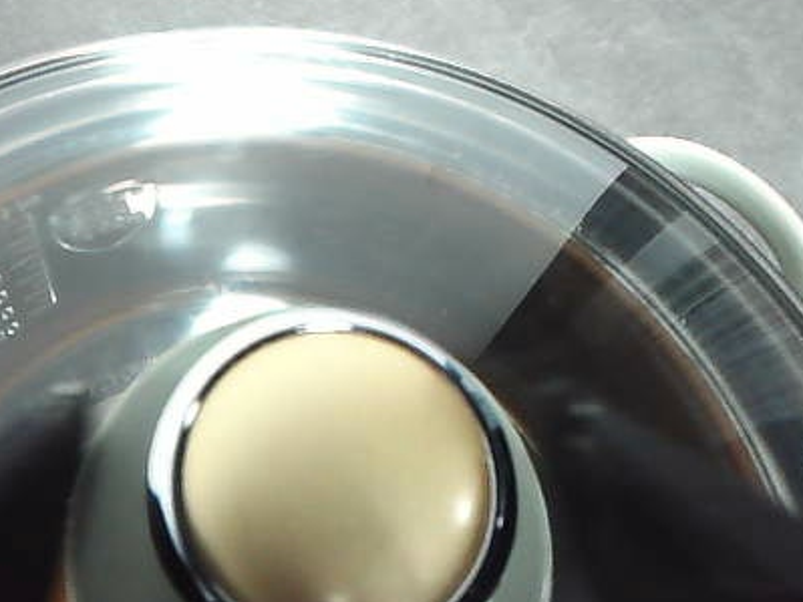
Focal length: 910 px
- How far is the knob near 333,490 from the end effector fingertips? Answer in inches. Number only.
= 0.9
